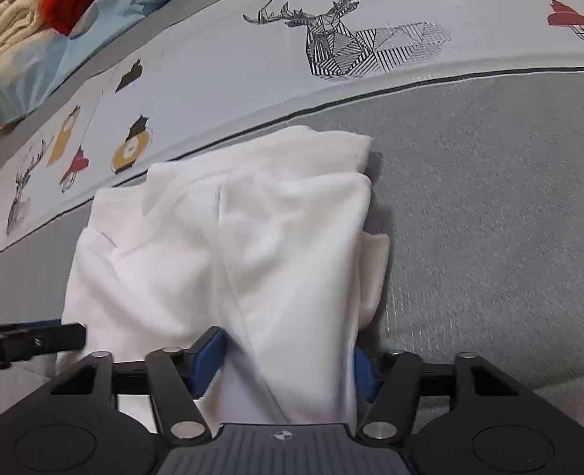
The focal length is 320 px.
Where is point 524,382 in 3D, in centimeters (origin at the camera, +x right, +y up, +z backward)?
(11.0, -6.5, -11.3)

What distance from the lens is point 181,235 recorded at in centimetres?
16.8

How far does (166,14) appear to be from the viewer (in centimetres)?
46.3

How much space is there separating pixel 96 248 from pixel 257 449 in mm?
201

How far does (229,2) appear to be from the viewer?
1.206 feet

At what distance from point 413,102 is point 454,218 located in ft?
0.283

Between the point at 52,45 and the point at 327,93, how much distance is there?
0.880 metres

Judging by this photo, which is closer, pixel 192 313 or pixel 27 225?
pixel 192 313

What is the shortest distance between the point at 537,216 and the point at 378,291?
97 millimetres

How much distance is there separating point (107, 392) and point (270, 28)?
34.6 centimetres

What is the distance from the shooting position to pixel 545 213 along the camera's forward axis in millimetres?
135

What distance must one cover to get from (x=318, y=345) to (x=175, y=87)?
32.2cm

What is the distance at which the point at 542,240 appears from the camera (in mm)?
132

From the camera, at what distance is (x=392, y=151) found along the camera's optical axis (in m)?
0.186

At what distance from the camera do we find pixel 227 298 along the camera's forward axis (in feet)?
0.449

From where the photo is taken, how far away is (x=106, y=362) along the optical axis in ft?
0.256

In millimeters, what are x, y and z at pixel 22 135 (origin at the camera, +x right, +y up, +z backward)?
(-742, 301, -647)

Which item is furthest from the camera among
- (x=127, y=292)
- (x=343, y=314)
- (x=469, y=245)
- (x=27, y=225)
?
(x=27, y=225)

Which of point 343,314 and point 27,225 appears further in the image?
point 27,225

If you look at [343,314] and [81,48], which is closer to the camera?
[343,314]

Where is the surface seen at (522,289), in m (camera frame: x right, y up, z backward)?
(0.112, -0.023, -0.129)

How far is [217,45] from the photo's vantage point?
1.055ft

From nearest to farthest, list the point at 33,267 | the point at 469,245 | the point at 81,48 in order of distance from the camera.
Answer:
the point at 469,245
the point at 33,267
the point at 81,48
